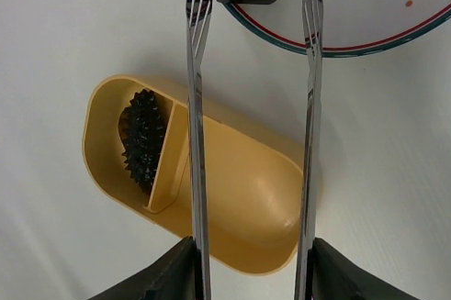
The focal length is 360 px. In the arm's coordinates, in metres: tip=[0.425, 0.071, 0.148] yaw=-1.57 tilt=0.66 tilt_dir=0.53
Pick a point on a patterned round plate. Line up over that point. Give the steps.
Patterned round plate: pixel (375, 13)
Going straight down, the gripper lands at: (317, 175)
Offset right in the picture ≈ 0.032 m
Offset up in the picture ≈ 0.103 m
Picture right, in the arm's axes = (cos(yaw), sin(yaw)) = (cos(-1.57), sin(-1.57)) = (0.001, -1.000)
Picture up, in the arm's axes = (-sin(yaw), cos(yaw)) = (1.000, 0.001)
Move = offset right · picture right + offset up · picture up = 0.032 · (0.001, -1.000) + 0.103 · (1.000, 0.001) = (0.103, -0.032) m
Goal = tip + move = (0.425, 0.071) + (0.103, -0.032) = (0.528, 0.039) m
Length of the move = √(0.103² + (-0.032)²) = 0.108 m
Lined up before moving (within 0.02 m)? 0.108 ≥ 0.02, so no
